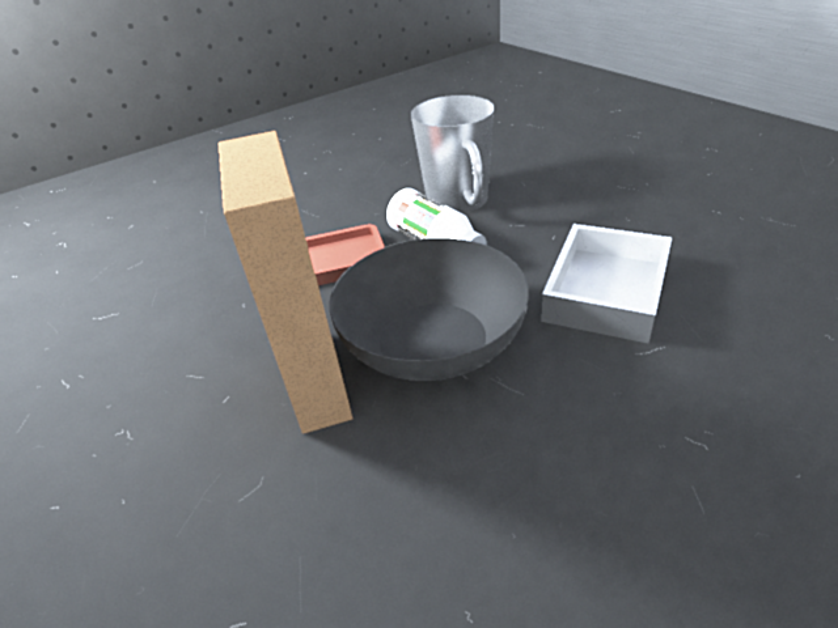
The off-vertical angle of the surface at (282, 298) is 0°.
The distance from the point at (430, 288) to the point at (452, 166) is 17.3 cm.
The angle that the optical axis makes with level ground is 40°.
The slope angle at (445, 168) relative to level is 85°.
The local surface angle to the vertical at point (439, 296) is 52°.
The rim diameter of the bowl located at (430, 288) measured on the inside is 17.0 cm.
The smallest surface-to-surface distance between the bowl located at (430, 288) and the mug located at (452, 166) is 10.5 cm.
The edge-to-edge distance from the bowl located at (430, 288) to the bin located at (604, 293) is 2.2 cm.
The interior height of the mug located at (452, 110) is 10.8 cm.
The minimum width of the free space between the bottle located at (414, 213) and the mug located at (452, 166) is 2.4 cm.
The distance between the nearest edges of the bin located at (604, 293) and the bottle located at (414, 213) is 8.1 cm.
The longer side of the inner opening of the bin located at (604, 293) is 11.3 cm.
